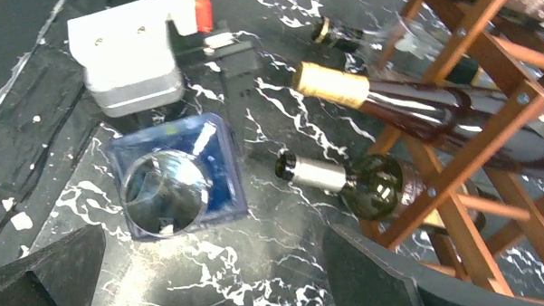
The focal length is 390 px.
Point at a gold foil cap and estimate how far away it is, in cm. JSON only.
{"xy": [319, 81], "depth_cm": 34.6}
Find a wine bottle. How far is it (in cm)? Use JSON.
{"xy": [378, 185], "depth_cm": 41.2}
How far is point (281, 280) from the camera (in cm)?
49.6
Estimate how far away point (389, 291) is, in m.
0.09
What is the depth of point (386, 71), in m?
0.43
